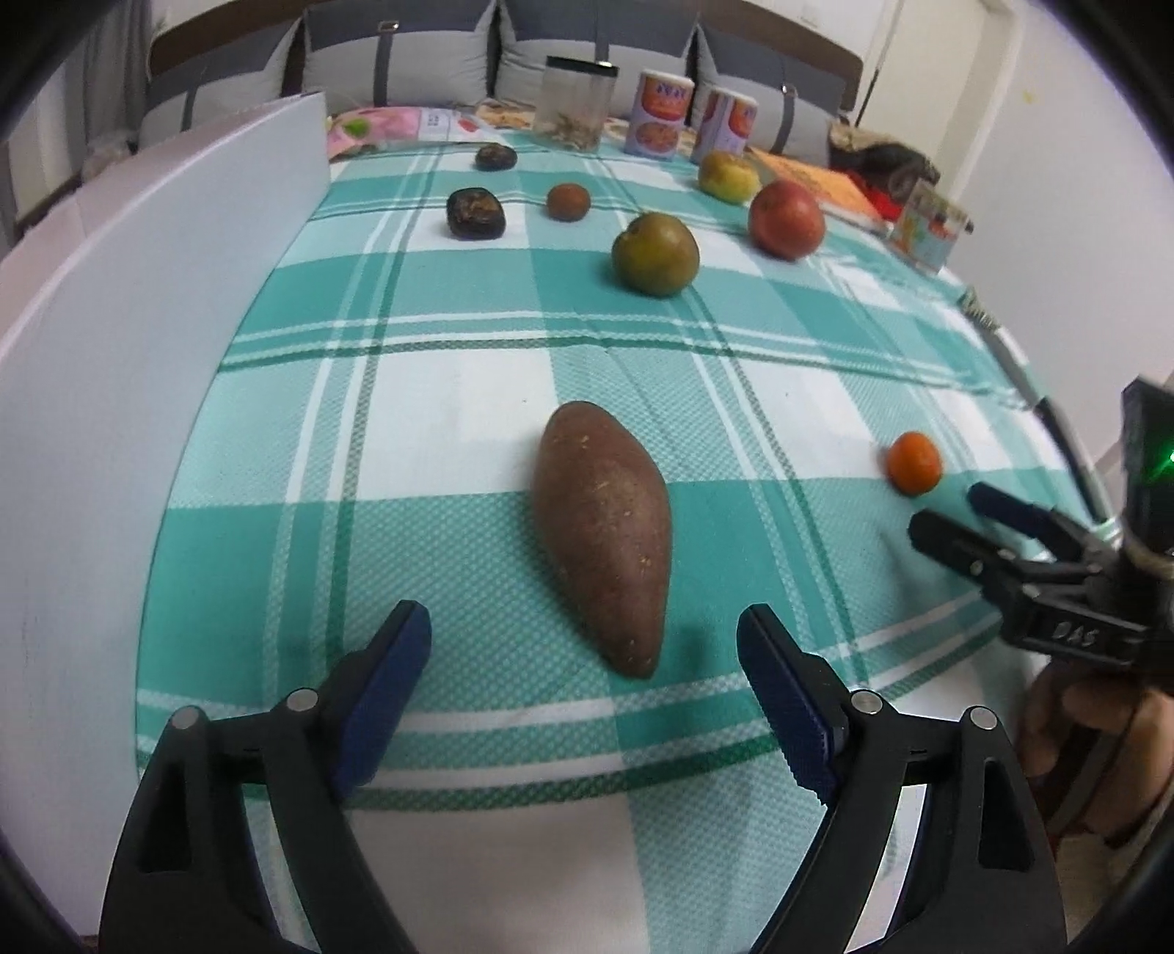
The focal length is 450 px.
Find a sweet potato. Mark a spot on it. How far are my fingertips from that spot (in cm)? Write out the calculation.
Where the fingertips would meet: pixel (580, 603), depth ≈ 13.1 cm
Sweet potato: pixel (604, 530), depth ≈ 11.9 cm
Forward = object depth - fingertip depth = 11.9 - 13.1 = -1.2 cm
Right of the fingertips ≈ 0.6 cm
Down from the fingertips ≈ -2.3 cm
Distance = √(forward² + right² + down²) = √((-1.2)² + 0.6² + (-2.3)²) = 2.7 cm
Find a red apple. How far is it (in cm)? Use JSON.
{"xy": [786, 219], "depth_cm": 28.2}
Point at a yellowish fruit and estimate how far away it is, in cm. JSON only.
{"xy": [727, 177], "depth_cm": 36.0}
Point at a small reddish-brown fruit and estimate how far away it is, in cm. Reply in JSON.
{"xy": [567, 202], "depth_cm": 27.4}
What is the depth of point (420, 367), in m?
0.182
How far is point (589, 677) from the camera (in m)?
0.122
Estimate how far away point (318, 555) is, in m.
0.129
